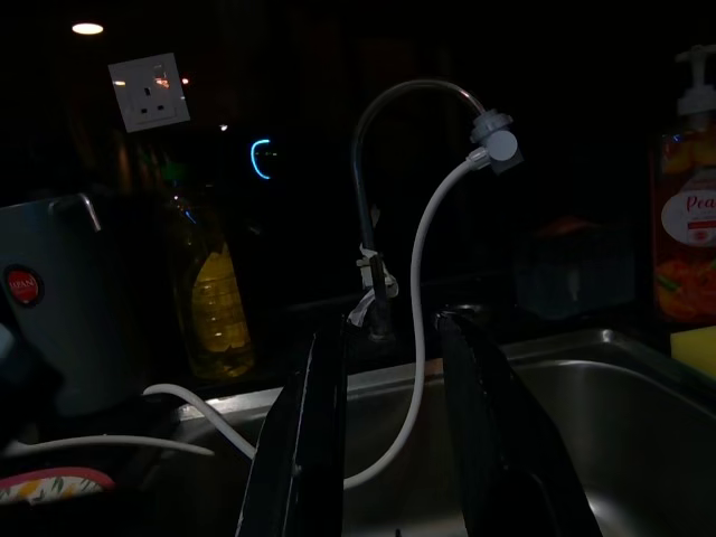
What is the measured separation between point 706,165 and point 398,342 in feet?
1.151

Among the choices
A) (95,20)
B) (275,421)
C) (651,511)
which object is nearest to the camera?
(275,421)

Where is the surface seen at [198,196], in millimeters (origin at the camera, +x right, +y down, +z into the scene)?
(-174, -68, 496)

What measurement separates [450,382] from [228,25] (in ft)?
1.795

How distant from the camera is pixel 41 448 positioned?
0.405 metres

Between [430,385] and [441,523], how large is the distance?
0.150 meters

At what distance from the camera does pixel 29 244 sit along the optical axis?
43.8 centimetres

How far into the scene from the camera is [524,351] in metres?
0.491

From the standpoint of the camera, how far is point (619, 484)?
1.454 feet

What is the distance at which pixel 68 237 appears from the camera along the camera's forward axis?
1.467 feet

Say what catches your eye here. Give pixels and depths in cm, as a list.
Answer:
- faucet (358,147): 48.9 cm
- soap bottle (687,213): 43.7 cm

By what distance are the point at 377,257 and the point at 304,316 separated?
0.147 m

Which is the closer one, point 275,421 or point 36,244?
point 275,421

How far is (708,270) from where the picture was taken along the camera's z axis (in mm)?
443

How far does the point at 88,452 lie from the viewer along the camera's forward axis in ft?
1.333

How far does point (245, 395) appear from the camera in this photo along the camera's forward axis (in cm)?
49.0

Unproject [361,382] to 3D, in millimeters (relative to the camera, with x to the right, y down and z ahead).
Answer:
(6, 134, 486)

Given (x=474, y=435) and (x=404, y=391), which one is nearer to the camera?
(x=474, y=435)
